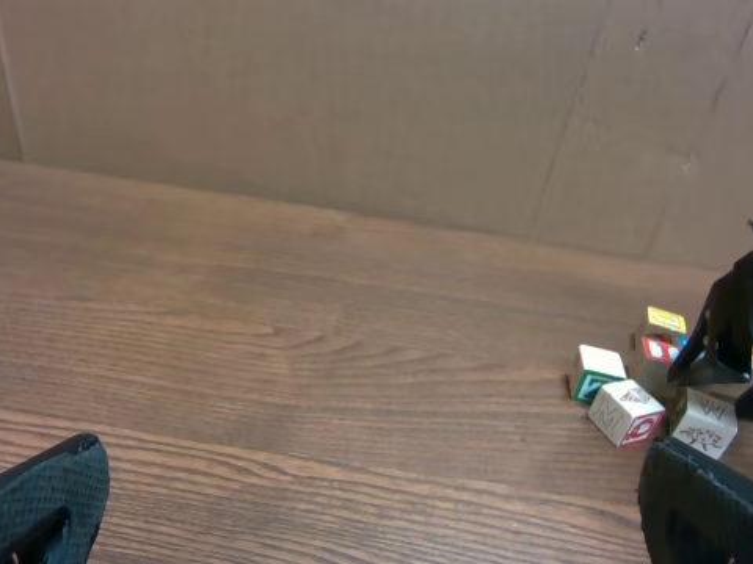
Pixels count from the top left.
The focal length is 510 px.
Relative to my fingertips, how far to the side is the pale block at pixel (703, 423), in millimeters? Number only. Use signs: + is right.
+222
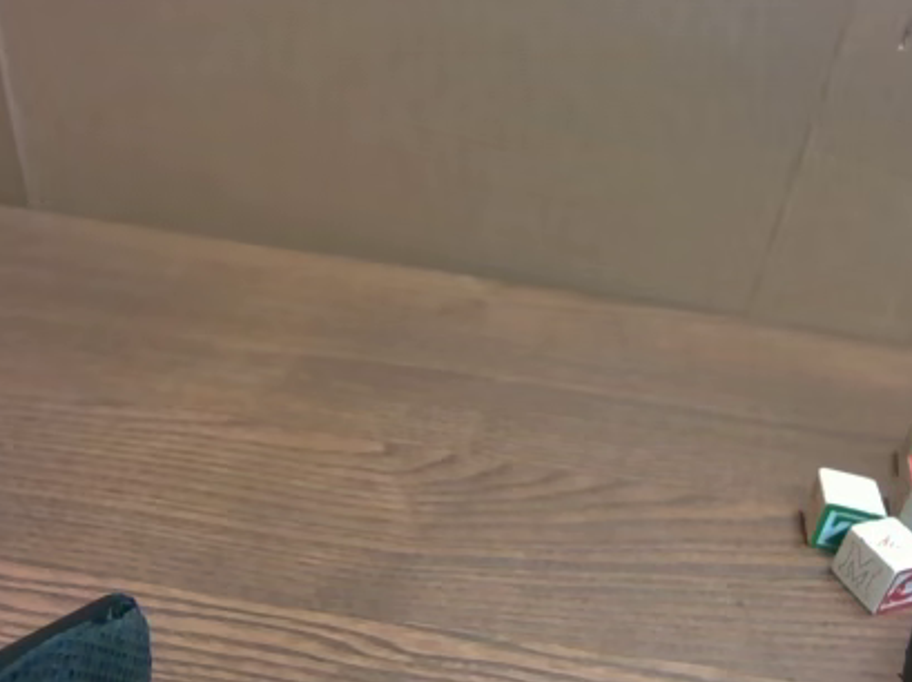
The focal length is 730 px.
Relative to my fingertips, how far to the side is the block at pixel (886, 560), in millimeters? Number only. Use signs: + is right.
+170
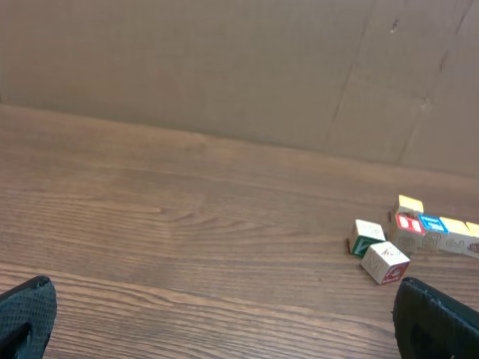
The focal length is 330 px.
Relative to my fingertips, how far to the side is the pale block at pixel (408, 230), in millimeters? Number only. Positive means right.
+224
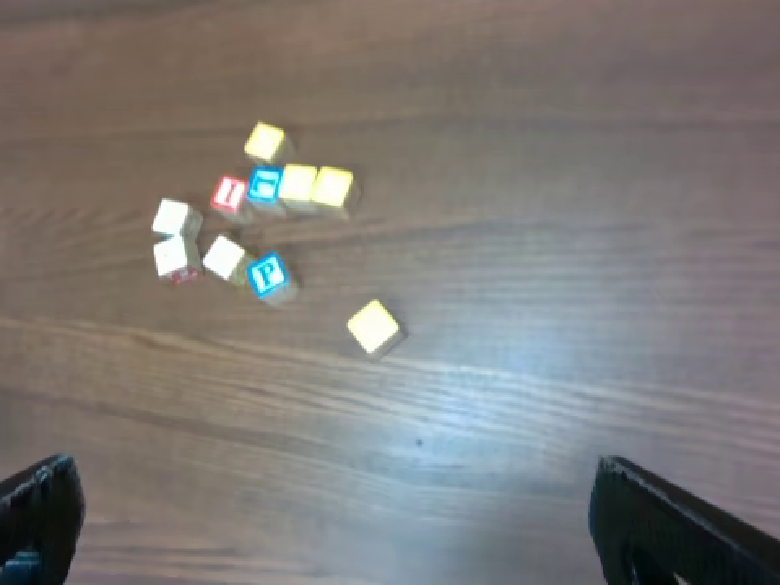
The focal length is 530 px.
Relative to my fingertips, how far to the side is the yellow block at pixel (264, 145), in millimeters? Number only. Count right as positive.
-64
